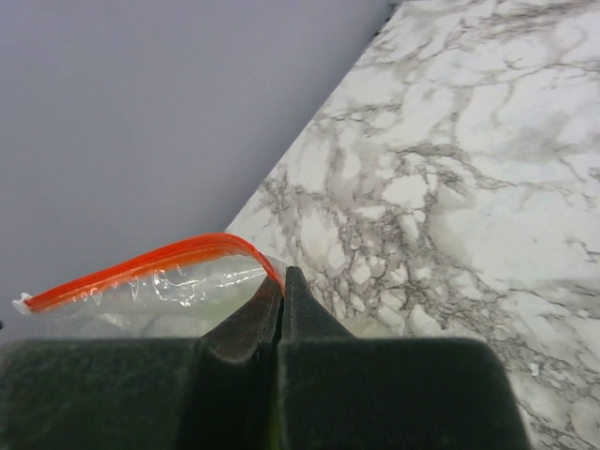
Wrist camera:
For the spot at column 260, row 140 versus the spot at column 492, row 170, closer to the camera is the spot at column 492, row 170.
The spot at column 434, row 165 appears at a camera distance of 38 centimetres.
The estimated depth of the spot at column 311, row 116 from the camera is 65 centimetres.
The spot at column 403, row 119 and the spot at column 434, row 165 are 9 centimetres apart.
